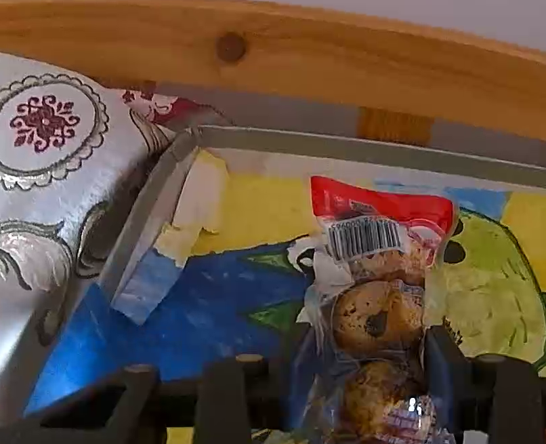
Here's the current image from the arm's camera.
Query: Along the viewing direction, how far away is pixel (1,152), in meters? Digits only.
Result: 0.213
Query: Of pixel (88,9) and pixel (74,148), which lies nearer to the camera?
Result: pixel (74,148)
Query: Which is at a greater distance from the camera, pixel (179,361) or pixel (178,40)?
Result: pixel (178,40)
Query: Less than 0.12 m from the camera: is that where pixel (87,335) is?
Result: nope
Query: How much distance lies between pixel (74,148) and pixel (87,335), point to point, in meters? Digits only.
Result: 0.096
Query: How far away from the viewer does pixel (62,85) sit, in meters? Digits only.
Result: 0.255
